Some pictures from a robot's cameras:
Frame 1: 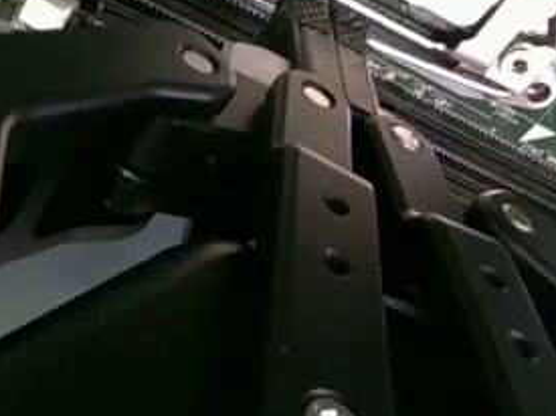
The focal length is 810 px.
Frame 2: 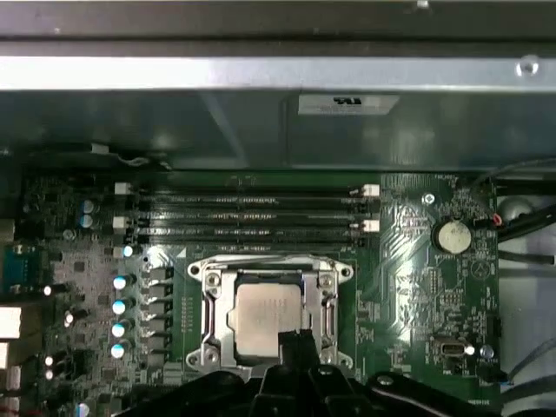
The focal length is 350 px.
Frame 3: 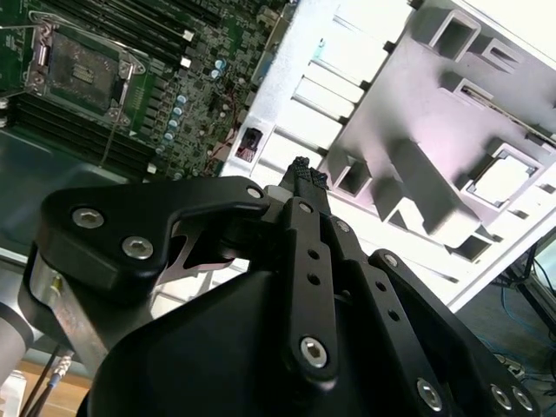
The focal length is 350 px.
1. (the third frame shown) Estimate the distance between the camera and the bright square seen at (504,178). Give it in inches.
14.2
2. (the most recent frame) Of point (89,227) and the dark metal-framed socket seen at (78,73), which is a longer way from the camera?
dark metal-framed socket seen at (78,73)
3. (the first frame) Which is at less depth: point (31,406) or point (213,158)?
point (31,406)
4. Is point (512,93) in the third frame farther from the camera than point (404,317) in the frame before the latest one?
yes
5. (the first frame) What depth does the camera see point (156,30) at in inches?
4.4
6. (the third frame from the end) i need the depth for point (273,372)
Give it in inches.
2.7
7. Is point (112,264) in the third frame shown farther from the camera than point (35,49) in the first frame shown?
no
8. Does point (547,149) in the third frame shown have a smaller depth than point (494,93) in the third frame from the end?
no
